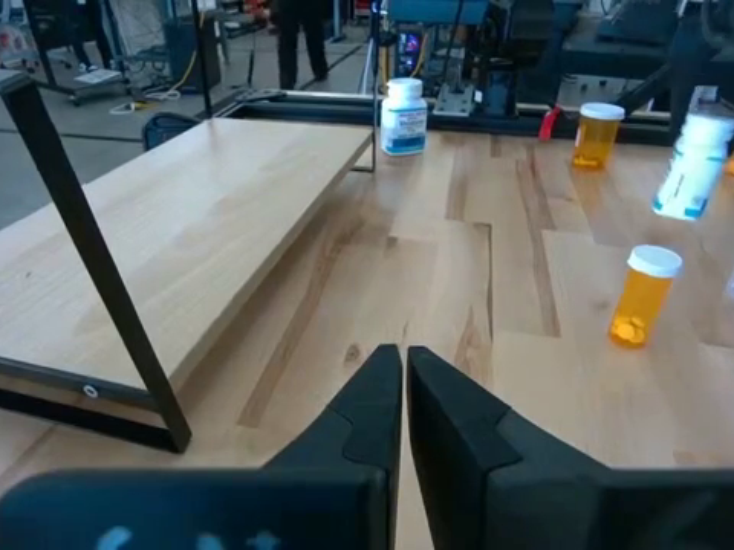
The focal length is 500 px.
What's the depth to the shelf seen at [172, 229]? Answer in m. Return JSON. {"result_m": 0.396}
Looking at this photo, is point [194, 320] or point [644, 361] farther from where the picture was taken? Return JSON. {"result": "point [644, 361]"}
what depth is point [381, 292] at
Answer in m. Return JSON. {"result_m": 0.414}
